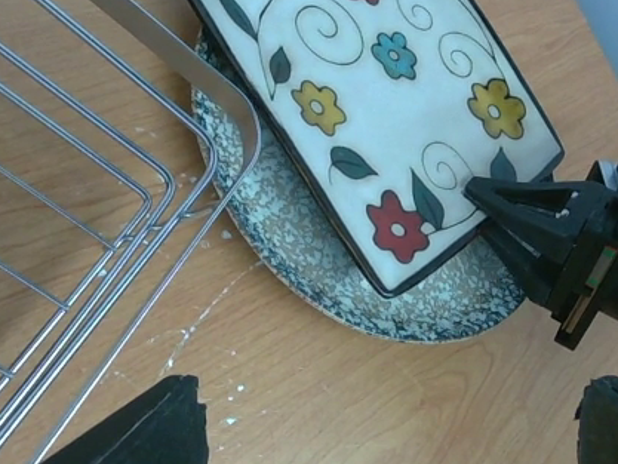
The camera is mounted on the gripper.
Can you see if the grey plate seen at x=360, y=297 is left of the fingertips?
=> Yes.
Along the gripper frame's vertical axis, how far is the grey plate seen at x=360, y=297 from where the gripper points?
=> 4.4 inches down.
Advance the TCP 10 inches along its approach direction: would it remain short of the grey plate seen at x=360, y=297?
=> No.
